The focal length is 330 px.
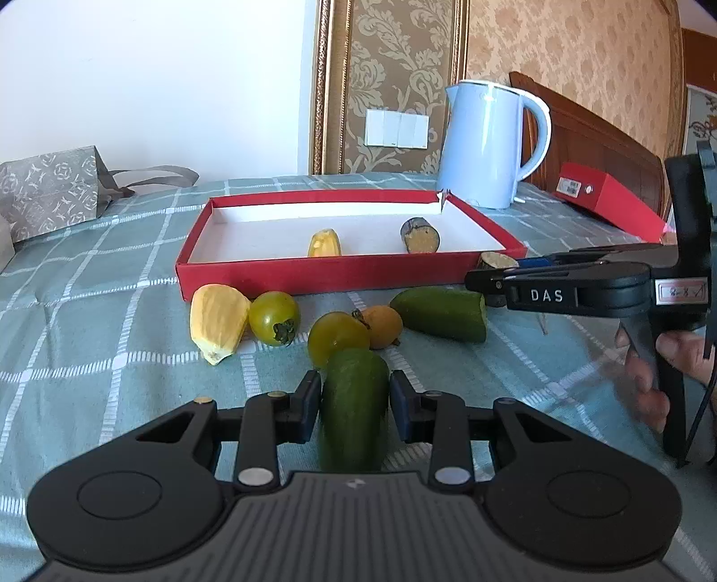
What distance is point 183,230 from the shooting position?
0.370m

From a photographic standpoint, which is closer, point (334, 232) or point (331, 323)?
point (331, 323)

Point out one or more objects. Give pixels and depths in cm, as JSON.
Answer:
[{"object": "green tomato", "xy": [274, 318], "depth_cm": 19.6}, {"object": "pale yellow wedge", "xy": [218, 320], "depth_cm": 18.5}, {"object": "small orange round fruit", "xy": [381, 327], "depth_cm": 20.9}]

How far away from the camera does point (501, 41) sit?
0.741 m

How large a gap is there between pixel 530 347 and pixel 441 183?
0.445m

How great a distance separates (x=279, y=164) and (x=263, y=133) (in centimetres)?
8.9

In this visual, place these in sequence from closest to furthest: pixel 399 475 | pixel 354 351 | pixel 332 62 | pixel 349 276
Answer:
pixel 399 475, pixel 354 351, pixel 349 276, pixel 332 62

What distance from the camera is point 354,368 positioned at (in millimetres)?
137

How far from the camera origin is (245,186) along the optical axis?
551 millimetres

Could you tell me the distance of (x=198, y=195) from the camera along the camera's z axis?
1.644 ft

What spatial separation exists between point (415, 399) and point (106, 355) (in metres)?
0.204

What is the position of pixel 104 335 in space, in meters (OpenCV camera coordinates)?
(-0.186, 0.027, 0.197)

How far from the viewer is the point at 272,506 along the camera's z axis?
52 mm

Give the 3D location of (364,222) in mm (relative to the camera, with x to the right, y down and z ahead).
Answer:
(11, -94, 407)

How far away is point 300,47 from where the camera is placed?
62.0 cm

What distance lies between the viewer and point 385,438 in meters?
0.128

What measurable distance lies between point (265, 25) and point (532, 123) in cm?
79.3

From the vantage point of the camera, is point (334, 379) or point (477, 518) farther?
point (334, 379)
